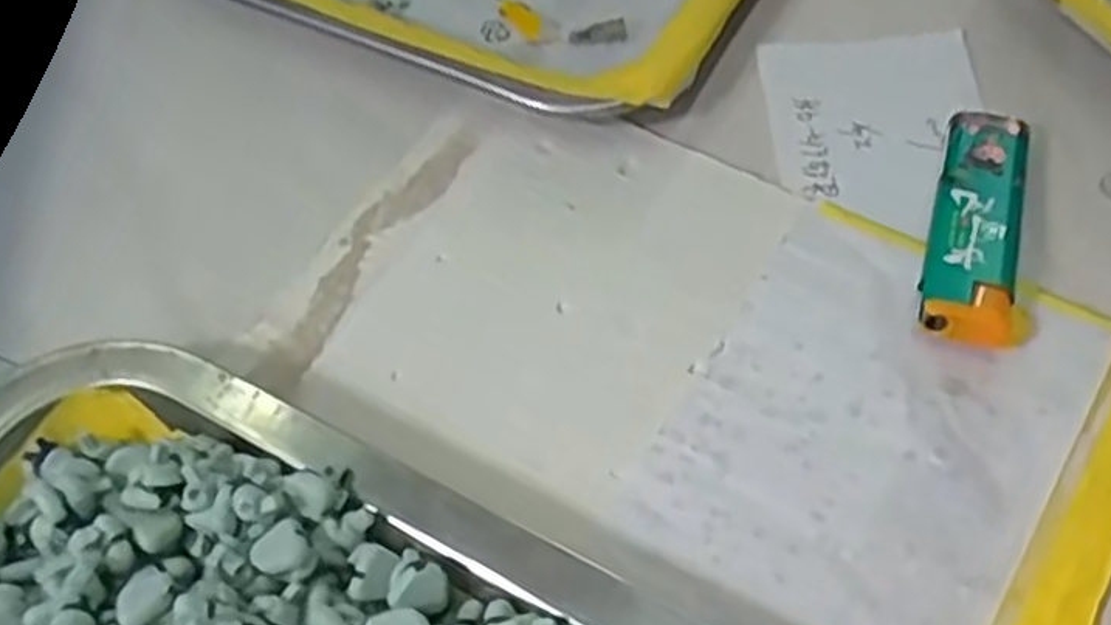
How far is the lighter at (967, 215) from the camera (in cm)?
27.9
